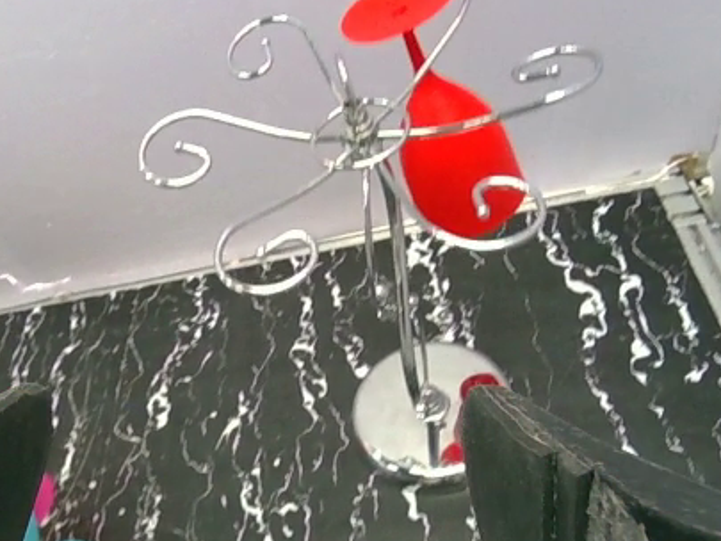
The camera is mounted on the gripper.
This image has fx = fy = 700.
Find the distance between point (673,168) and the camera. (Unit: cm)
77.4
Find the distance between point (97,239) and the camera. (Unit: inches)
31.8
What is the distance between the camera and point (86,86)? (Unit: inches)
26.4
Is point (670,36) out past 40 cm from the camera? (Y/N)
Y.
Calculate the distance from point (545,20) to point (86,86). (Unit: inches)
17.2
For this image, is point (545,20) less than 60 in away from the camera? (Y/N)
Y.
